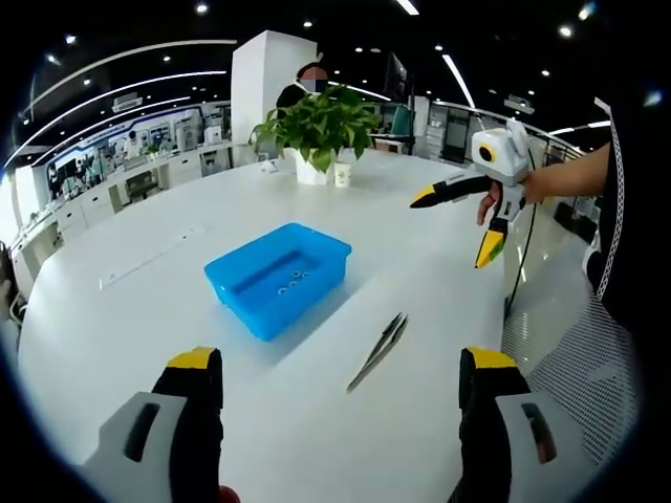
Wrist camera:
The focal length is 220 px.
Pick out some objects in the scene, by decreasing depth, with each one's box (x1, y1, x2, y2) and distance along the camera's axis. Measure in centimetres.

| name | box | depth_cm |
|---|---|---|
| white paper cup | [334, 162, 351, 188] | 67.2 |
| green potted plant | [251, 86, 378, 184] | 57.4 |
| blue plastic bin | [204, 223, 351, 341] | 30.9 |
| metal tweezers | [347, 312, 408, 393] | 24.2 |

